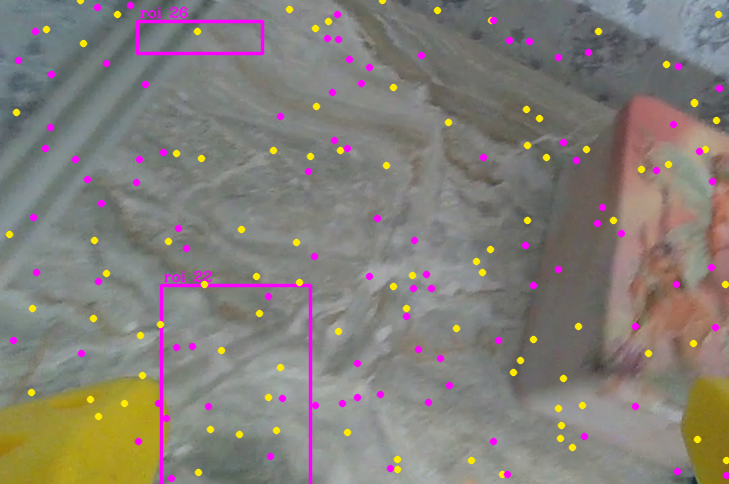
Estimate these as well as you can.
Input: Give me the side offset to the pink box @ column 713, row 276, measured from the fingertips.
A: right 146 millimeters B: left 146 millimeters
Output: A
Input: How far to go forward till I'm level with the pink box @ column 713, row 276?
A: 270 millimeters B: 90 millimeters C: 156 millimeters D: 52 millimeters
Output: C
